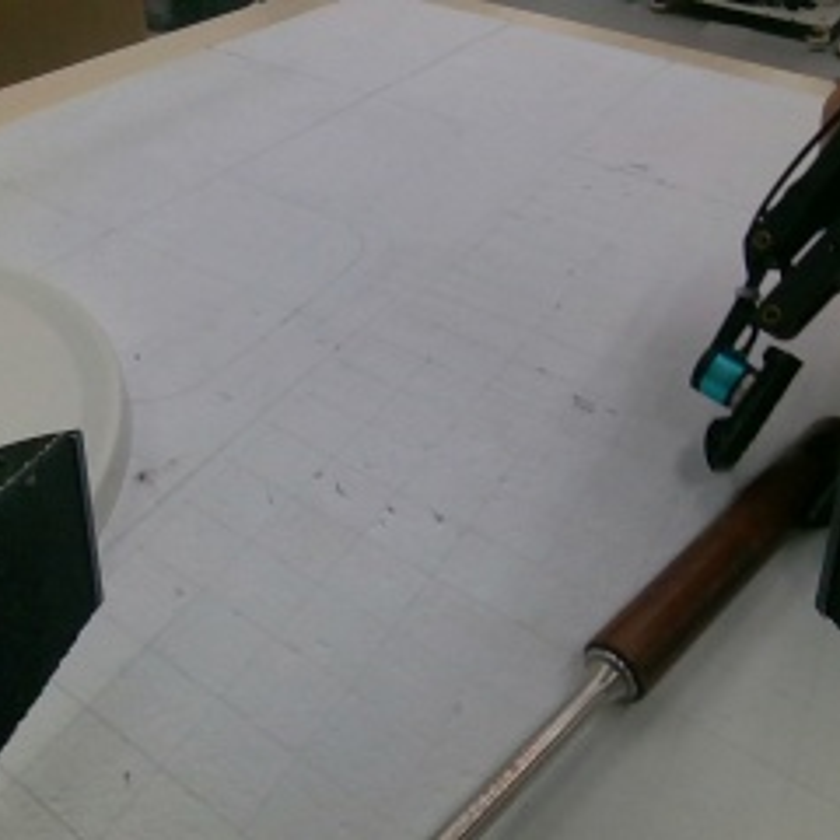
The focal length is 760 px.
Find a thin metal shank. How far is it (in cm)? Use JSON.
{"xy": [607, 684], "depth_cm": 18.5}
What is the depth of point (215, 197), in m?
0.36
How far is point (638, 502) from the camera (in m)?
0.23
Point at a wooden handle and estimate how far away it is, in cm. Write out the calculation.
Location: (652, 631)
Endpoints: (707, 525), (751, 569)
Size in pixels = √((751 − 707)² + (569 − 525)²) = 62 px
True size ≈ 1.6 cm
Depth = focal length × true size / size in pixels = 760 × 1.6 / 62 = 19.6 cm
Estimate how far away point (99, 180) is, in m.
0.36
